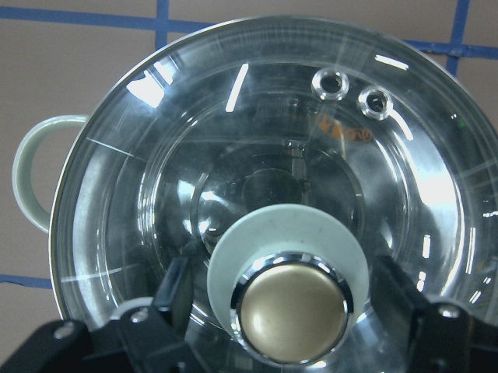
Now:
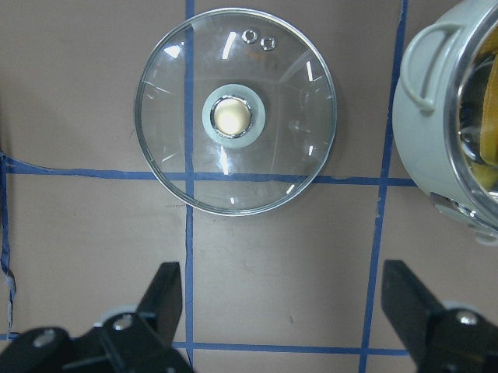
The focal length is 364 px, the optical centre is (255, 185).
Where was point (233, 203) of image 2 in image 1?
out of view
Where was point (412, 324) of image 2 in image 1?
on the gripper
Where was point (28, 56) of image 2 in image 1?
out of view
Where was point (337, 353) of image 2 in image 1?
out of view
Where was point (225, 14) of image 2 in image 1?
out of view
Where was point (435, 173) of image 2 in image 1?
hidden
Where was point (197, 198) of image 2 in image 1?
out of view
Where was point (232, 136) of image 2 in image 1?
out of view
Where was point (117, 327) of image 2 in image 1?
on the gripper
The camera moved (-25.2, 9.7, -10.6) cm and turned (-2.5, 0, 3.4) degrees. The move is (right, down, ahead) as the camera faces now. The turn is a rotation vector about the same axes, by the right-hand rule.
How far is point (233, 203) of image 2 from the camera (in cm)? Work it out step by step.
Same point in image 1: out of view, so can't triangulate
Depth ≈ 45.5 cm
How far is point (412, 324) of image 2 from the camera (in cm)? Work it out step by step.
Same point in image 1: it moves with the camera, so can't triangulate
Depth ≈ 11.8 cm
